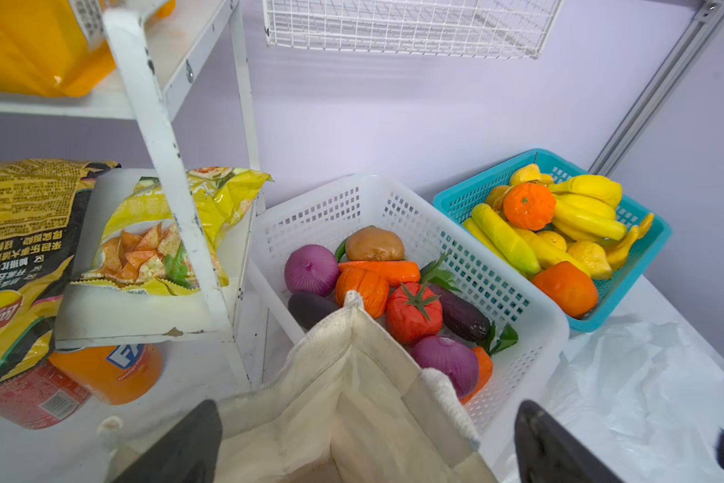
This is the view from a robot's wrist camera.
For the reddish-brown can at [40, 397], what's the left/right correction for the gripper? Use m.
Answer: left: 0.302
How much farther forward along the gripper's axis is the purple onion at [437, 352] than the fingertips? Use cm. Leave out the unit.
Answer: 19.1
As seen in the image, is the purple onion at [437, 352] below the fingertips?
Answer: nope
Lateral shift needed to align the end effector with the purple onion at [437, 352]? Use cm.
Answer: right: 7.5
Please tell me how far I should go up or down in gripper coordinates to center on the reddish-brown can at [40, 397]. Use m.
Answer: down: 0.164
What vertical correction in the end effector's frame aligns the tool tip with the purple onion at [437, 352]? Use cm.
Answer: down: 16.6
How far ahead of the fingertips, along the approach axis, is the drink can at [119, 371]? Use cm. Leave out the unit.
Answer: 15.9
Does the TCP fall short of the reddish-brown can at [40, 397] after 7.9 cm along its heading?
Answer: yep
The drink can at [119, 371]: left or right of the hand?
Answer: left
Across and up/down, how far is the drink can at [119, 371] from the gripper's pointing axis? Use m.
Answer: left: 0.239, then down: 0.153
